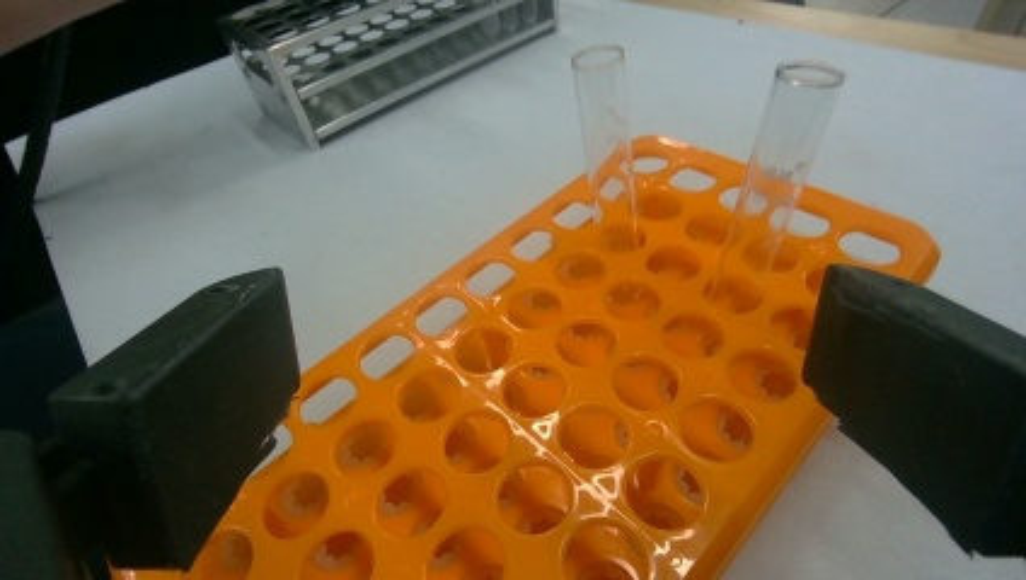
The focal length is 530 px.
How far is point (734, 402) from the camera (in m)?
0.140
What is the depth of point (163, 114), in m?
0.452
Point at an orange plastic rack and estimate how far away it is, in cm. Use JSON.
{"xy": [572, 433], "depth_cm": 14.5}
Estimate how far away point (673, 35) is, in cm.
42.3
